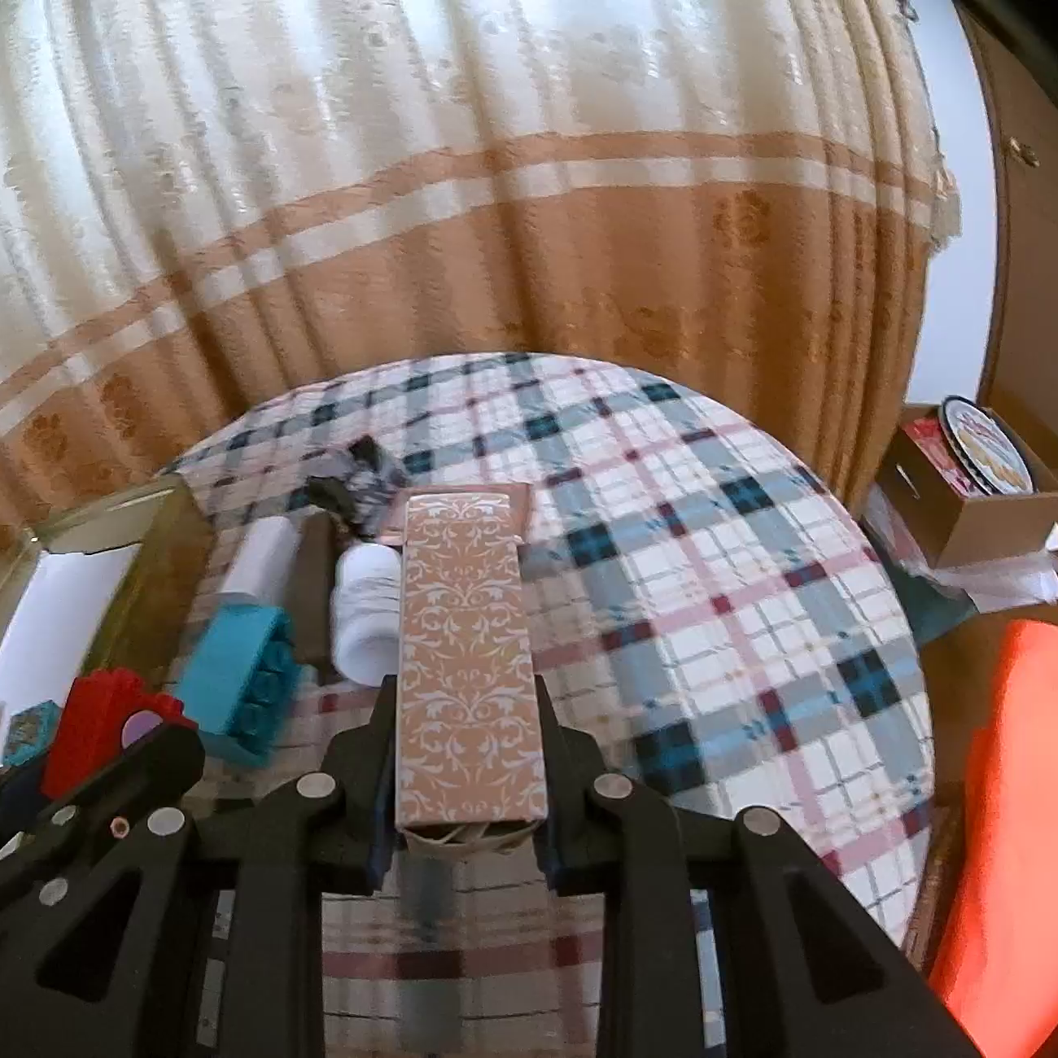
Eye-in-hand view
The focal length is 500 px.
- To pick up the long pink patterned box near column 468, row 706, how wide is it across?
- About 24 mm.
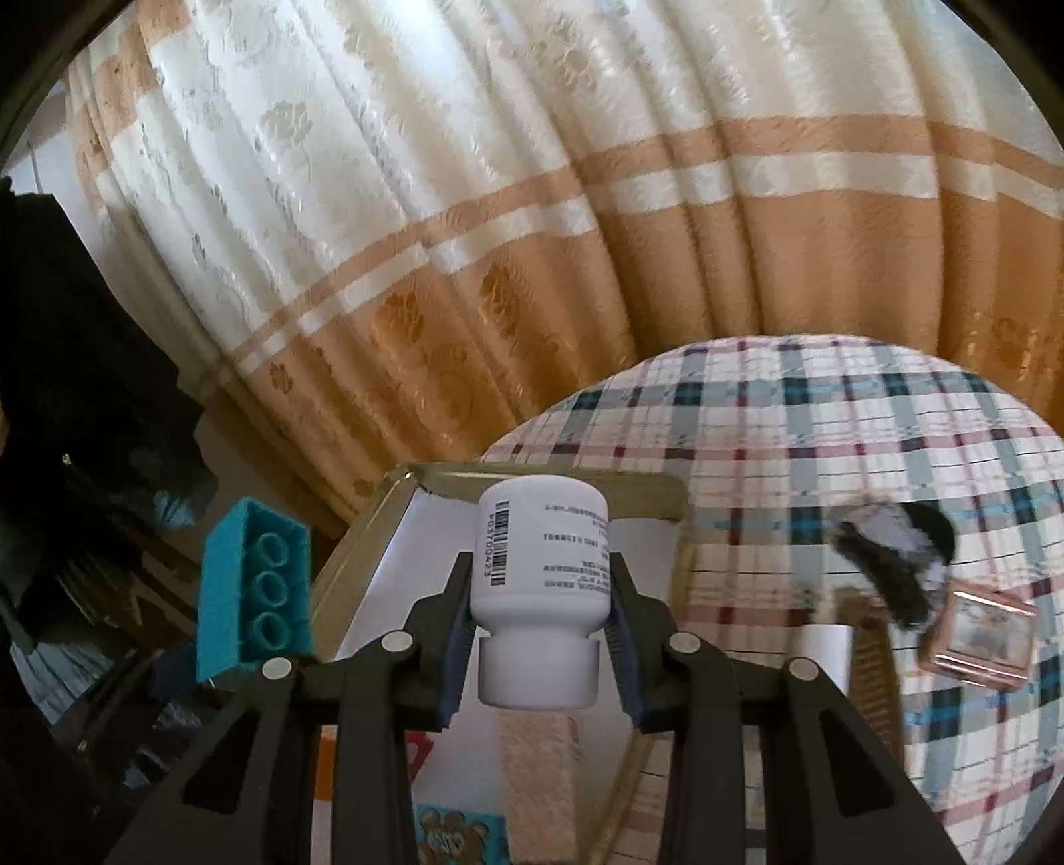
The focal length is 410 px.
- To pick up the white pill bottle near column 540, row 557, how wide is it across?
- About 34 mm.
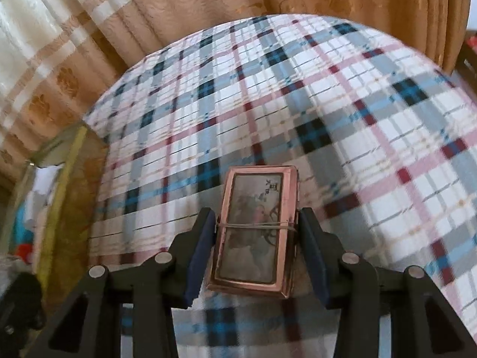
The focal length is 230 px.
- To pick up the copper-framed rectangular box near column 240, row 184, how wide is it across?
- About 39 mm.
